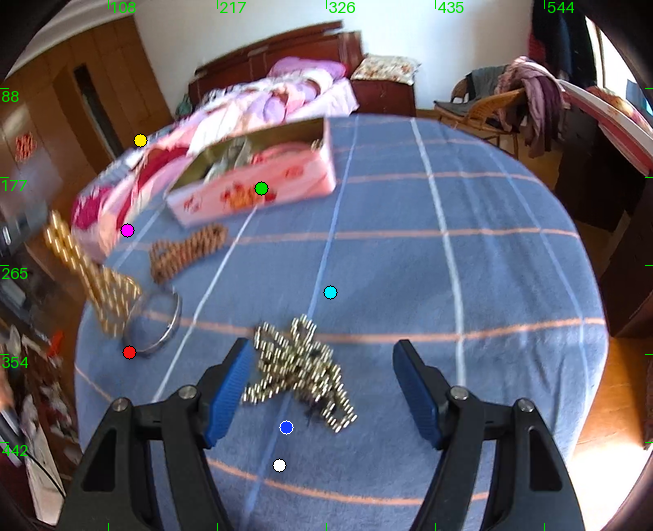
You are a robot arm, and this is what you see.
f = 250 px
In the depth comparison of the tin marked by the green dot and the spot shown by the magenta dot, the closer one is the tin marked by the green dot.
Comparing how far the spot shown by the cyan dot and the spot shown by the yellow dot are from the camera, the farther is the spot shown by the yellow dot.
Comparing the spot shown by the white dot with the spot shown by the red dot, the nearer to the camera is the spot shown by the white dot.
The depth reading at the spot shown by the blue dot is 114 mm.
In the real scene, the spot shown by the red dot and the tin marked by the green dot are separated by 202 mm, point to point.
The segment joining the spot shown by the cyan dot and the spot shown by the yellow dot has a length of 3593 mm.
